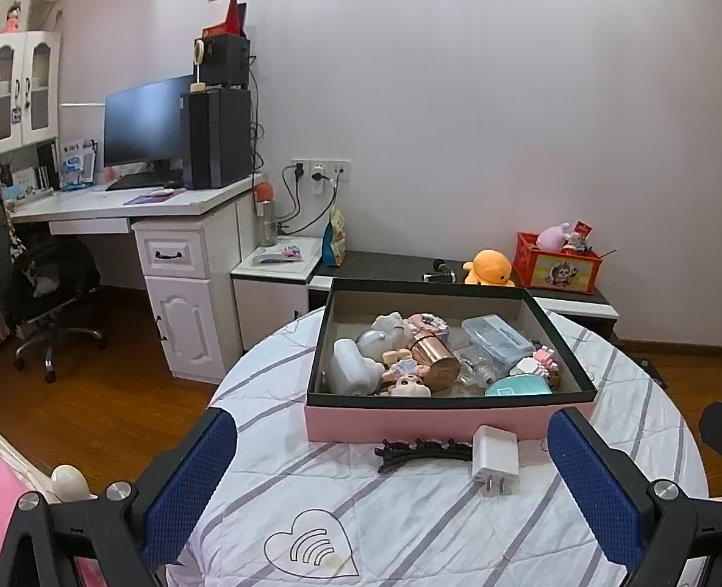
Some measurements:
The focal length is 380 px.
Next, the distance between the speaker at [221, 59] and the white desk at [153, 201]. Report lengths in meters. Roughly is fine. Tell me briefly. roughly 0.56 meters
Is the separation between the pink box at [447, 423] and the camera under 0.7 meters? Yes.
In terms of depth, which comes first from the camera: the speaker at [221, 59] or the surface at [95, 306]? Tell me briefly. I'd say the speaker at [221, 59].
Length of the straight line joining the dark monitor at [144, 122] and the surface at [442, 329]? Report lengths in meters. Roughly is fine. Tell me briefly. My estimate is 1.60 meters.
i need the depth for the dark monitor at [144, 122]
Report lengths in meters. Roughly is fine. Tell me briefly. I'd say 1.34 meters.
